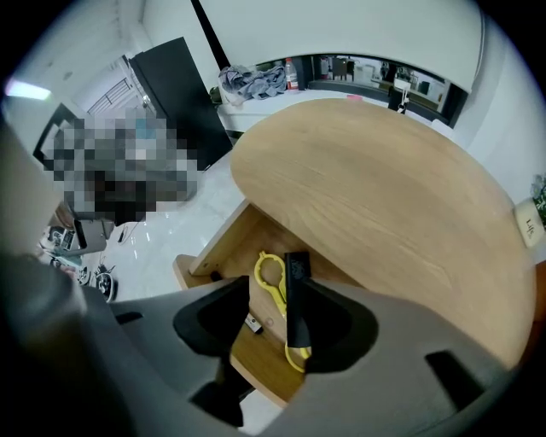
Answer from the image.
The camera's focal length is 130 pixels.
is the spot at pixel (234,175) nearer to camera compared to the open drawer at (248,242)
yes
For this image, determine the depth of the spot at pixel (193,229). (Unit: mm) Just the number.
782
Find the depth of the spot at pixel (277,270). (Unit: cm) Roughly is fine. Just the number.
22
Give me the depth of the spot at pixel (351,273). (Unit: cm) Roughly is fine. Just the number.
10
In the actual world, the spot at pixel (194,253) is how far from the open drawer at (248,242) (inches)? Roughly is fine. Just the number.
25
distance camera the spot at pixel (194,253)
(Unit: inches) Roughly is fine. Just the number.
28
